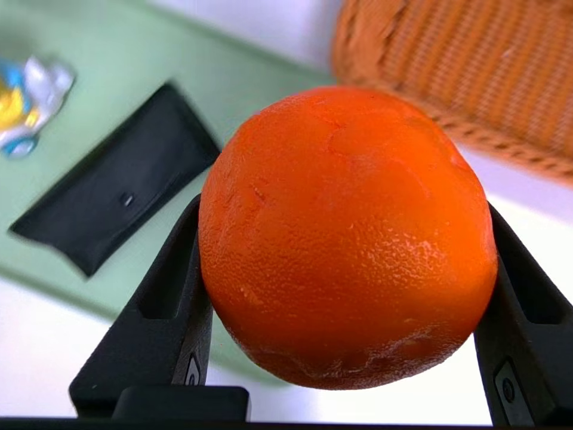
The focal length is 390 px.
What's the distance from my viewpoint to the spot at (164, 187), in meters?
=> 0.318 m.
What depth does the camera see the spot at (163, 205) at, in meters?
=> 0.340 m.
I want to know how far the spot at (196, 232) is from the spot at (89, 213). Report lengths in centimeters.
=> 24.6 cm.
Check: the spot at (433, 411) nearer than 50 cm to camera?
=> Yes.
